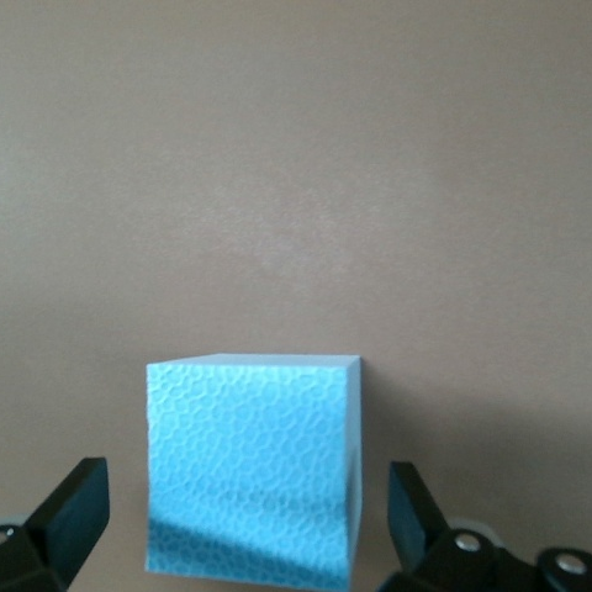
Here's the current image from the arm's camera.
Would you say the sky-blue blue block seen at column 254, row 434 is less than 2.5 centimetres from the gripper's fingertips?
No.
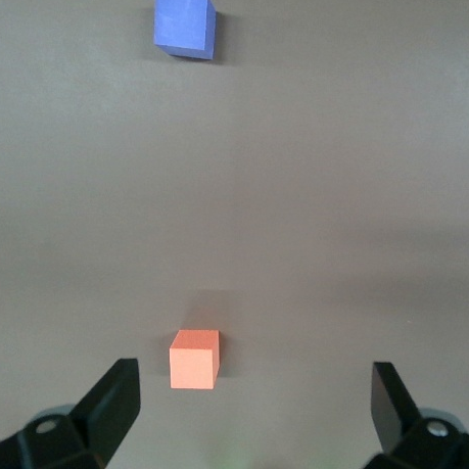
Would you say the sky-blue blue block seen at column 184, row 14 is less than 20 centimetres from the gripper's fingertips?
No.
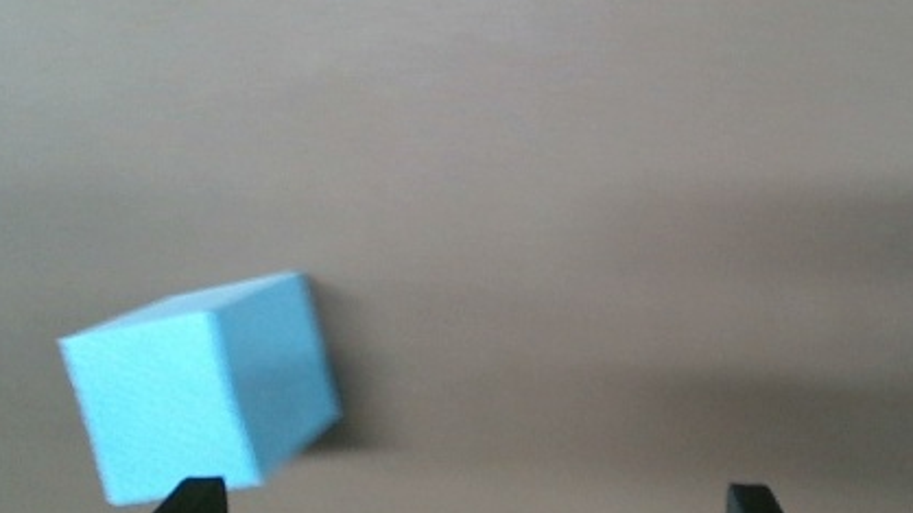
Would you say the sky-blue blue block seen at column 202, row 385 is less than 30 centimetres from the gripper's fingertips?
Yes.
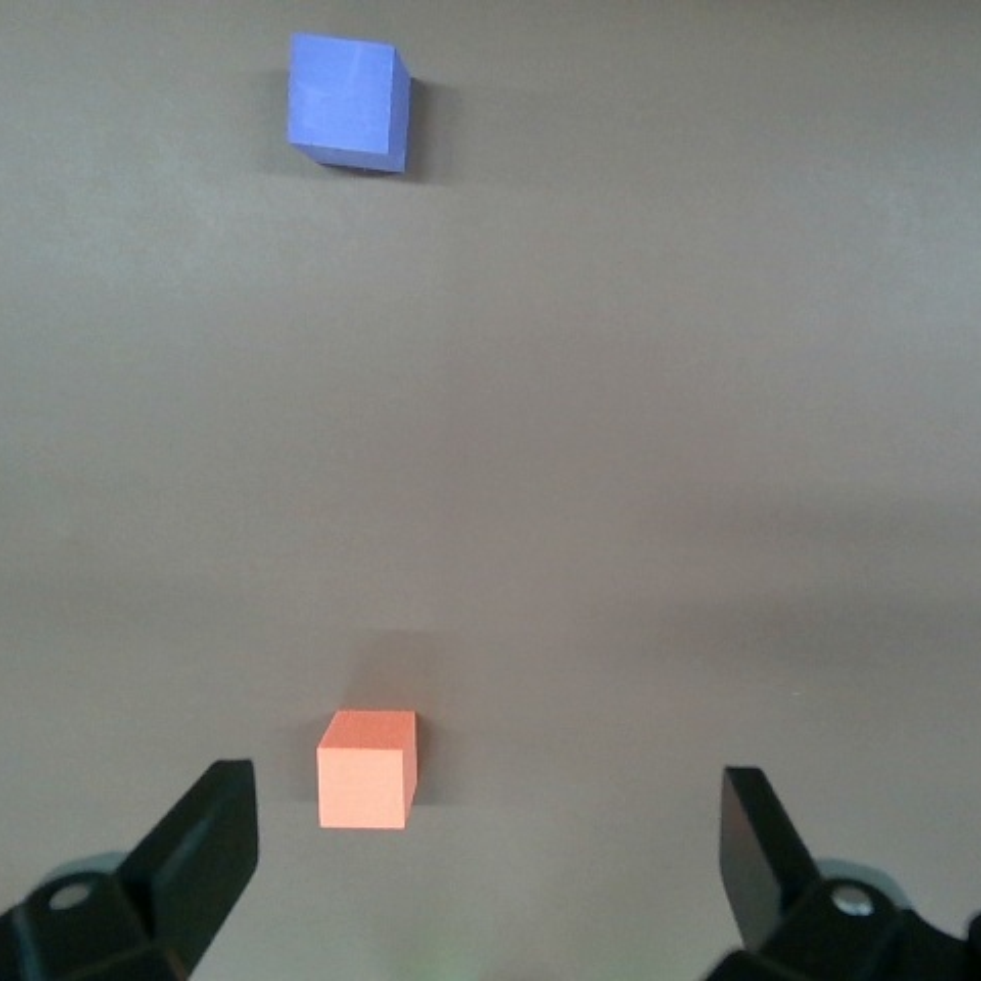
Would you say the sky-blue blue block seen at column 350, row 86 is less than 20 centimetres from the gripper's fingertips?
No.
